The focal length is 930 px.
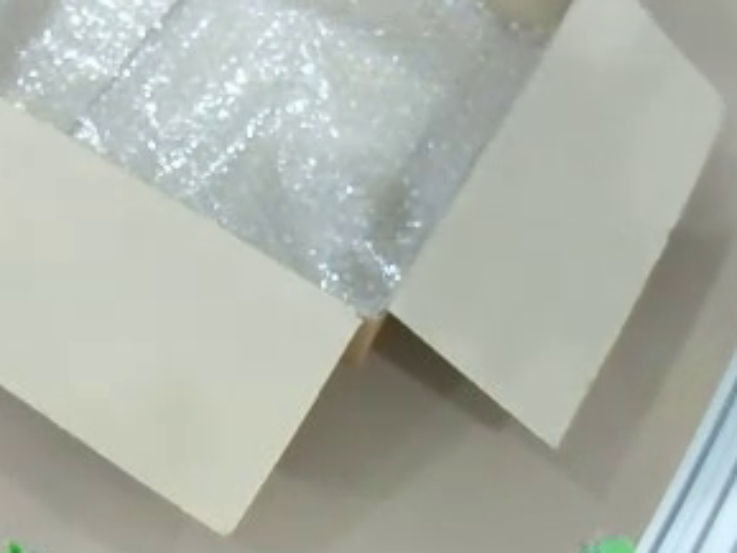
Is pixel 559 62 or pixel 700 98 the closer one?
pixel 559 62

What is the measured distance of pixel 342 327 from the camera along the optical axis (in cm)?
42.3

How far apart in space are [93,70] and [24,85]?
0.148ft

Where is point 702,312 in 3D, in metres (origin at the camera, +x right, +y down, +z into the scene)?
(0.209, 0.021, 0.554)

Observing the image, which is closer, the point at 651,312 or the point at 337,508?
the point at 337,508

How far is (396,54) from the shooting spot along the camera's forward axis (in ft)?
1.897

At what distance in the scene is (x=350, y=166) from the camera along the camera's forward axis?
547mm

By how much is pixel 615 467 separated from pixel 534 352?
11.5 centimetres

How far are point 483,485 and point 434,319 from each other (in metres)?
0.130

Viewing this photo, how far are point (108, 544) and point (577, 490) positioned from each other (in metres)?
0.264

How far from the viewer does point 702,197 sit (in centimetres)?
58.0

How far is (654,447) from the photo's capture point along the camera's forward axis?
523mm

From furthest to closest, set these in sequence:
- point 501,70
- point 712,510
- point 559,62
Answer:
point 712,510 → point 501,70 → point 559,62

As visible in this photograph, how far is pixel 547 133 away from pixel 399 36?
0.514 ft

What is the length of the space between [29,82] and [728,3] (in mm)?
497

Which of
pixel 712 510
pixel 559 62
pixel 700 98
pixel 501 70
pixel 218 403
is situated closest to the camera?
pixel 218 403

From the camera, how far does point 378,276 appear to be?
52.3 cm

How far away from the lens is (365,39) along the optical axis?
1.904 ft

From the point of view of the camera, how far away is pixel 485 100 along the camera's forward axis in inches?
22.41

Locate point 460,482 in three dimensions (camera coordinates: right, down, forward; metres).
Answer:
(0.052, 0.114, 0.505)

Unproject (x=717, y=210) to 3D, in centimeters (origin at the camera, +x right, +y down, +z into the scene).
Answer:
(23.0, -4.4, 57.8)

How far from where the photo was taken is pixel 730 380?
69.3 centimetres

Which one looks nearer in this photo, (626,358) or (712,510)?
(626,358)
